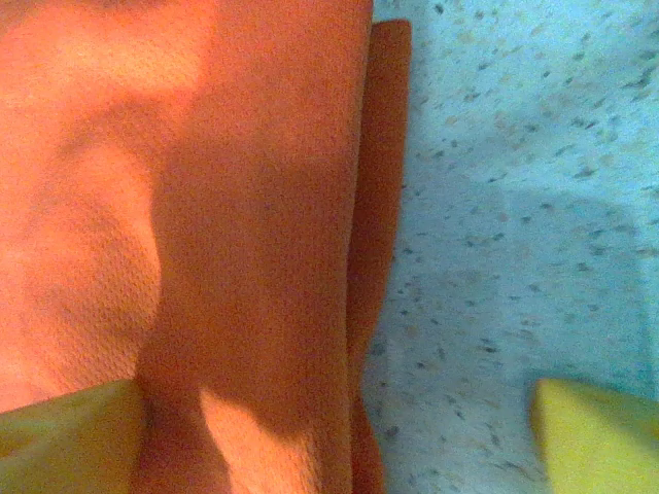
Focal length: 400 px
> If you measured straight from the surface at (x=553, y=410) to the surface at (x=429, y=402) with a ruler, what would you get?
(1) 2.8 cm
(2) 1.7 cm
1
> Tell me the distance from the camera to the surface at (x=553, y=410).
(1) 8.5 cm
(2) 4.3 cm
1
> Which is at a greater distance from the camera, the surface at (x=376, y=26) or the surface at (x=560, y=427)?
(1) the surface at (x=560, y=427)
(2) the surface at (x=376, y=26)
2
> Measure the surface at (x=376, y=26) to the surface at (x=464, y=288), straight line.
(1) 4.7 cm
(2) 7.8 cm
2
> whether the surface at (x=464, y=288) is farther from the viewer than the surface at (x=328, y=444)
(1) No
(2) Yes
2
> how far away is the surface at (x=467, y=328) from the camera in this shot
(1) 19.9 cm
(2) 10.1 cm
2
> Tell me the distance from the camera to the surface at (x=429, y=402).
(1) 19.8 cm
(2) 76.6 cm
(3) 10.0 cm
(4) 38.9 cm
3
